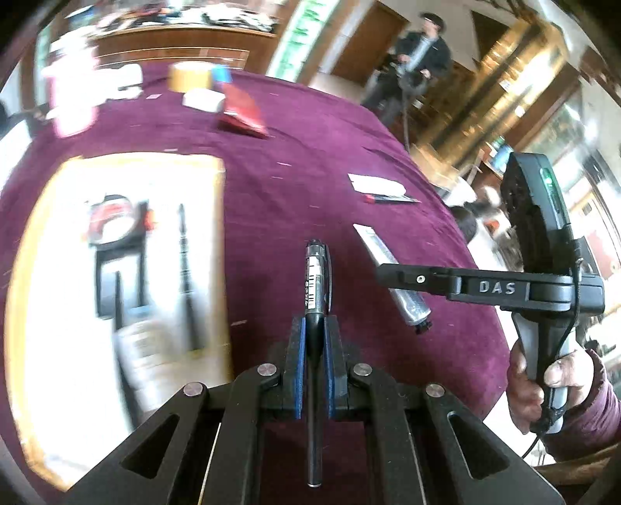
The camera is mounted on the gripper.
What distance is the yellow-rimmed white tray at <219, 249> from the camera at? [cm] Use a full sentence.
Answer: From the lens, the yellow-rimmed white tray at <219, 249> is about 21 cm away.
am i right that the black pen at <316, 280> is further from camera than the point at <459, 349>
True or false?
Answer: False
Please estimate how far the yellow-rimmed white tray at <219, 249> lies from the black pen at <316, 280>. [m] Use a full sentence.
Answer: The 3D distance between the yellow-rimmed white tray at <219, 249> and the black pen at <316, 280> comes to 0.12 m.
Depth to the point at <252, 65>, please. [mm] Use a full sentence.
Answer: The distance between the lens and the point at <252, 65> is 825 mm.
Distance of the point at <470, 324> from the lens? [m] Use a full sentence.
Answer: The point at <470, 324> lies at roughly 0.31 m from the camera.
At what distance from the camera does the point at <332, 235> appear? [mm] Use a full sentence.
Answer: In this image, the depth of the point at <332, 235> is roughly 281 mm.
